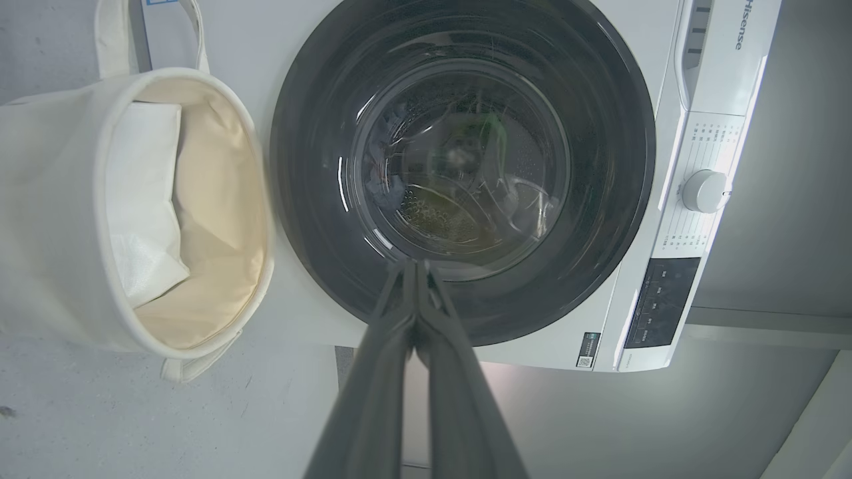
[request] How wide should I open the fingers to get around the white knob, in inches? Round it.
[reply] 2 in
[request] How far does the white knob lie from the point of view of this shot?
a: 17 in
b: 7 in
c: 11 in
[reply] a: 17 in
